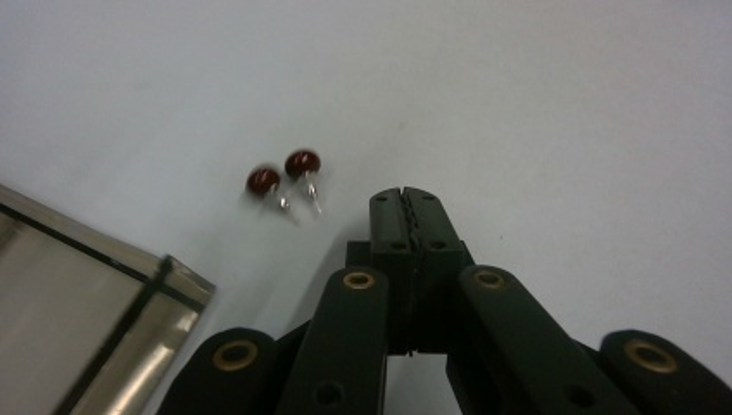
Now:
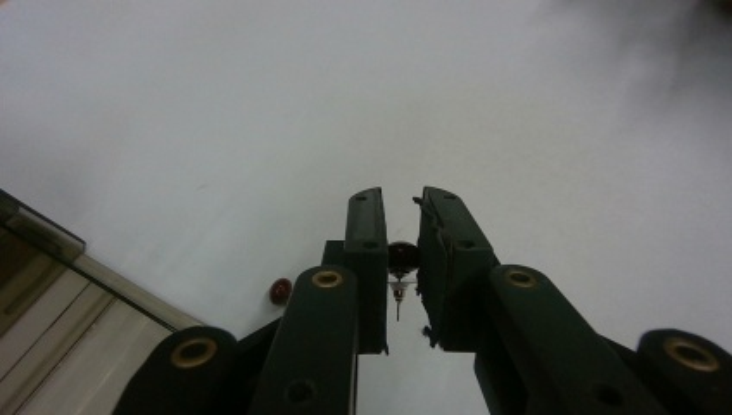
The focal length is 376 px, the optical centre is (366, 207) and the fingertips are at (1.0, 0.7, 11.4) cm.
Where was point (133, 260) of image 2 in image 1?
[48, 178]
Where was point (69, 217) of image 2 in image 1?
out of view
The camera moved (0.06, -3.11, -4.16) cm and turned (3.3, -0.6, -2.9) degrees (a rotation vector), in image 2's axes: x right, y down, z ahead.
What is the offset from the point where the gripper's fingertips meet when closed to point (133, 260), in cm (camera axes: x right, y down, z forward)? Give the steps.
Same point in image 1: (48, 178)
Lens distortion: small
With the camera's turn undone = (48, 178) rotated by (-3.3, 0.6, 2.9) degrees = (57, 184)
Disparity in x = 57 - 133 = -76 px
Pixels from centre = 57 - 366 = -309 px
Depth = (focal length * move right - pixels from centre * move ahead) / disparity = (376 * 0.06 - (-309) * (-4.16)) / (-76) = (22.56 - 1285.44) / (-76) = -1262.88 / (-76) = 16.6 cm
Right of the camera = (x - centre x) * depth / focal length = (133 - 366) * 16.6 / 376 = -10.3 cm
Down from the camera = (y - centre y) * depth / focal length = (260 - 207) * 16.6 / 376 = 2.3 cm
From the fingertips = (right, down, depth) - fingertips = (-10.3, 2.3, 16.6) - (1.0, 0.7, 11.4) = (-11.3, 1.6, 5.2) cm
Between the fingers? no
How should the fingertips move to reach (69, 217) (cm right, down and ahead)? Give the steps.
Same point in image 1: out of view, so can't triangulate
Depth ~ 17.6 cm
Right of the camera = (x - centre x) * depth / focal length = (69 - 366) * 17.6 / 376 = -13.9 cm
Down from the camera = (y - centre y) * depth / focal length = (217 - 207) * 17.6 / 376 = 0.5 cm
From the fingertips = (right, down, depth) - fingertips = (-13.9, 0.5, 17.6) - (1.0, 0.7, 11.4) = (-14.9, -0.2, 6.2) cm
Between the fingers? no
